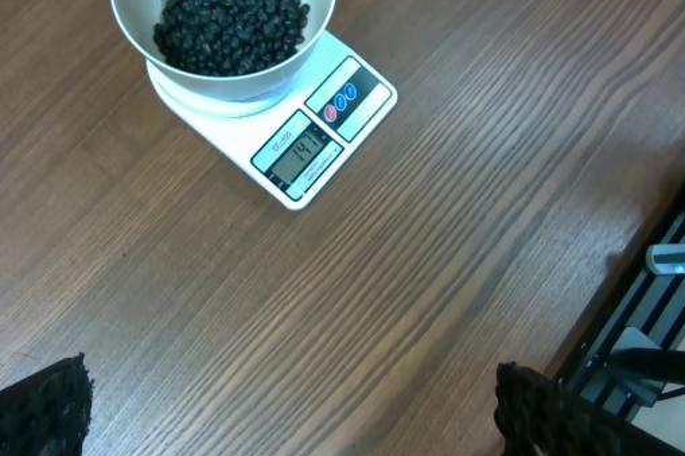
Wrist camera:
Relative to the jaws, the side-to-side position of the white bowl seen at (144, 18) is 13 centimetres left.
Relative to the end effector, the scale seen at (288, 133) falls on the left.
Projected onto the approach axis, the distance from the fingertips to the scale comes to 31 centimetres.
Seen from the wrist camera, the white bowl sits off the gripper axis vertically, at 7 centimetres up.
